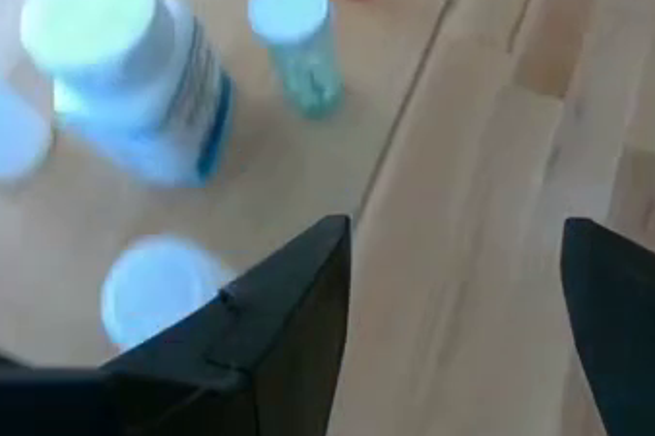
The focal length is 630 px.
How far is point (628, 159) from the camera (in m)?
0.40
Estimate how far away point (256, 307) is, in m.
0.07
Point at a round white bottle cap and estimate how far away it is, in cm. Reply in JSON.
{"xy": [163, 280], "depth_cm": 16.9}
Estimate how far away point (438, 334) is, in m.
0.36
